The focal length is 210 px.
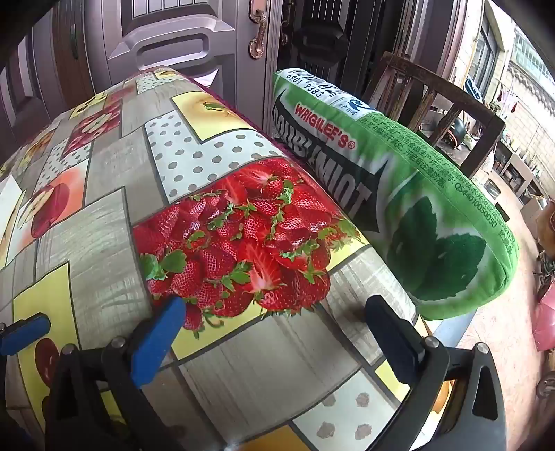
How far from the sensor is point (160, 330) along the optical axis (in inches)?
3.03

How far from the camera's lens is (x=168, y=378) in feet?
0.269

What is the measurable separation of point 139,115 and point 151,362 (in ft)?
1.002

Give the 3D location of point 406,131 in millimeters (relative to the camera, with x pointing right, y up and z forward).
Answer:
(211, 166, 267)

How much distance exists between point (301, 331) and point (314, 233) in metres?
0.061

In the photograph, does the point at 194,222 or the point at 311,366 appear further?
the point at 194,222

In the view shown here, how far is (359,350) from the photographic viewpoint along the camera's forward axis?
0.097 metres

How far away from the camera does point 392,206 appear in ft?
0.876

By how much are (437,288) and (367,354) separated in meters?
0.209

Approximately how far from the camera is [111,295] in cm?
10.4

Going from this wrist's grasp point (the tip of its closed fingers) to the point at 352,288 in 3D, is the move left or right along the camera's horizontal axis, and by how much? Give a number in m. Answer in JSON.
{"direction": "right", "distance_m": 0.044}

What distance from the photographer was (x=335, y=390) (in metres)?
0.084

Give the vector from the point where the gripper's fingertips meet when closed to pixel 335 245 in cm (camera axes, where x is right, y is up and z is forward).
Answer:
(3.7, 3.0, 0.2)

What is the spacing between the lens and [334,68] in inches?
46.45

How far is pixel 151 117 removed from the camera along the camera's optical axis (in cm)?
21.4

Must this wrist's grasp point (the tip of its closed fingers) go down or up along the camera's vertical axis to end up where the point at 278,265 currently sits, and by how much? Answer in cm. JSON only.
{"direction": "up", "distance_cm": 1.9}

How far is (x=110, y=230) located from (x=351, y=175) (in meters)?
0.332

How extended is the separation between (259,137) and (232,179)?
0.067 m

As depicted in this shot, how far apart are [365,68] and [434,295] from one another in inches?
61.09

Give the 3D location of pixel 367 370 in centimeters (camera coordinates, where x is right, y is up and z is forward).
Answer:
(5.0, -7.3, 9.0)

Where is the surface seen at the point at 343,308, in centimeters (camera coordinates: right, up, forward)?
(3.9, -4.2, 11.1)

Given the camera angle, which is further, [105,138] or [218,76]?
[218,76]

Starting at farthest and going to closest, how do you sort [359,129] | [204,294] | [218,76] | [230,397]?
[218,76]
[359,129]
[204,294]
[230,397]

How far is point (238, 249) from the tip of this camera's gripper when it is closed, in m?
0.036

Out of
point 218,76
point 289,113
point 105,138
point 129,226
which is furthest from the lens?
point 218,76

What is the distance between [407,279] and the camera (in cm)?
26.6

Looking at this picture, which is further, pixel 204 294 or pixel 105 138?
pixel 105 138
